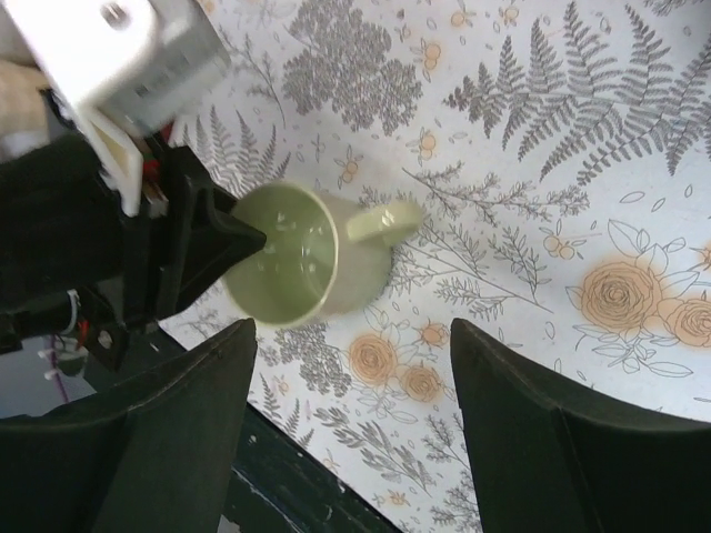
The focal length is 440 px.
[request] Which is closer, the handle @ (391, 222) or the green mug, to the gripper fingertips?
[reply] the handle
